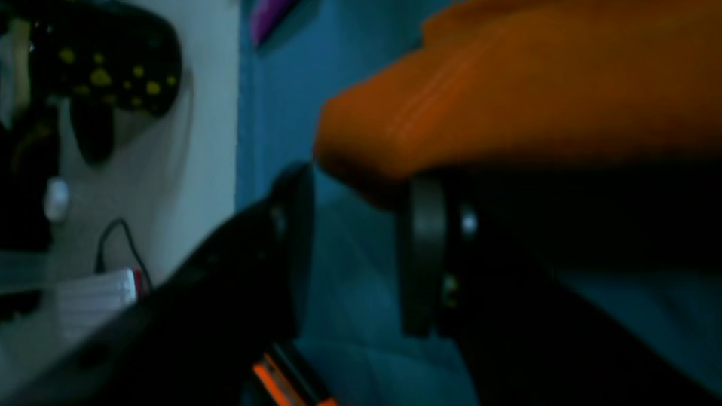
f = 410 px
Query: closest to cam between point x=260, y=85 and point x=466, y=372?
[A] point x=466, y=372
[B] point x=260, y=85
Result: A
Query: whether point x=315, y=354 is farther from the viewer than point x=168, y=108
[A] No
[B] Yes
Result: A
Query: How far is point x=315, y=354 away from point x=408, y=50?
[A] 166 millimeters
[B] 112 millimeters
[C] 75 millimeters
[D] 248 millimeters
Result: A
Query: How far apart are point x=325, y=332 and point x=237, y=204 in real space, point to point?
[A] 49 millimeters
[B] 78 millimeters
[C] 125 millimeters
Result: C
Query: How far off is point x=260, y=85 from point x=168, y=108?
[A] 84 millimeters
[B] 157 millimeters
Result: B
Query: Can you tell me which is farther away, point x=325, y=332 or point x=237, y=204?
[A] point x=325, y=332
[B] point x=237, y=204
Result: B
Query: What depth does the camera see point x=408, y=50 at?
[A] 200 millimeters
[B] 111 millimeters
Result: A
